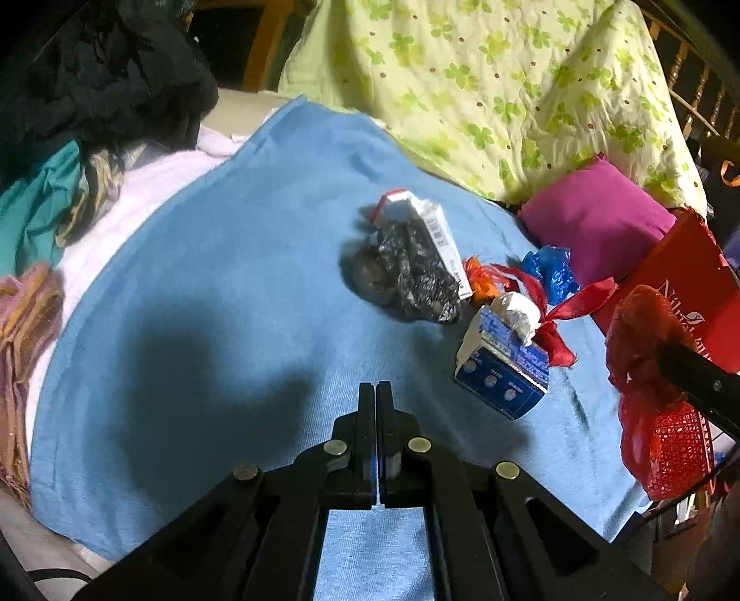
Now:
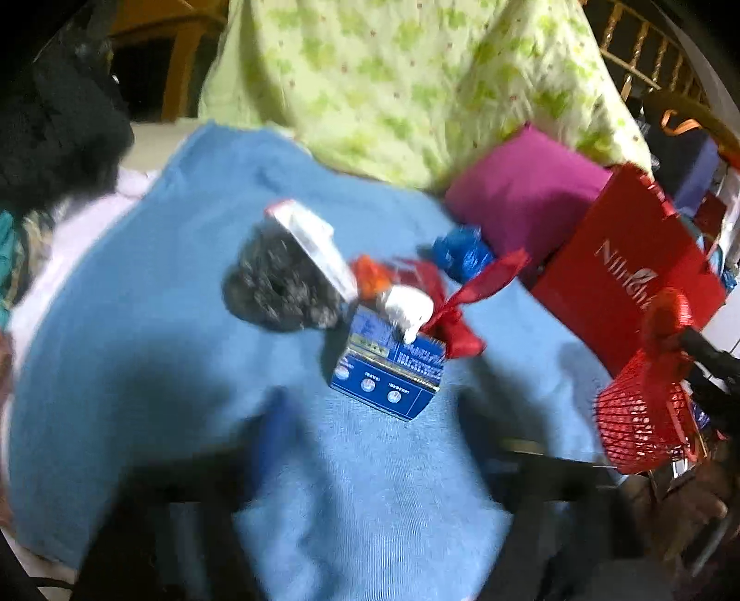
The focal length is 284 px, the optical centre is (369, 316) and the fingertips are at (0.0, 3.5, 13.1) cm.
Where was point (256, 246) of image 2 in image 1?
[395, 229]
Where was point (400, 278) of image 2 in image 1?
[509, 285]
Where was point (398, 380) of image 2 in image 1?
[517, 379]
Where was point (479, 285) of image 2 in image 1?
[575, 304]
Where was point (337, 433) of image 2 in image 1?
[460, 424]
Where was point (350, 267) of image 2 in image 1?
[463, 267]
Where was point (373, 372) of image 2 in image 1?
[498, 369]
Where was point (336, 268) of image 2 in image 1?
[457, 266]
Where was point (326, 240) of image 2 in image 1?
[450, 236]
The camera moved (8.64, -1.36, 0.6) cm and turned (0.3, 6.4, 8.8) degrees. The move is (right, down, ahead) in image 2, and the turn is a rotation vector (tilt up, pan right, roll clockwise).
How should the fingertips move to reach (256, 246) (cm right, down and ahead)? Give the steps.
Same point in image 1: (395, 229)
Lens distortion: too large to triangulate
Depth ≈ 24.4 cm
Right of the camera ≈ -10.5 cm
Down from the camera ≈ -6.5 cm
From the fingertips = (right, down, depth) − fingertips = (-10.5, -6.5, 24.4) − (0.0, 3.5, 13.1) = (-10.5, -10.0, 11.3) cm
Would the fingertips close on that exact spot? no
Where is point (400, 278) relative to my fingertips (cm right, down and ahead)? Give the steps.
Same point in image 1: (509, 285)
Lens distortion: too large to triangulate
Depth ≈ 31.2 cm
Right of the camera ≈ 3.5 cm
Down from the camera ≈ -4.3 cm
From the fingertips = (right, down, depth) − fingertips = (3.5, -4.3, 31.2) − (0.0, 3.5, 13.1) = (3.5, -7.8, 18.1) cm
Would the fingertips close on that exact spot? no
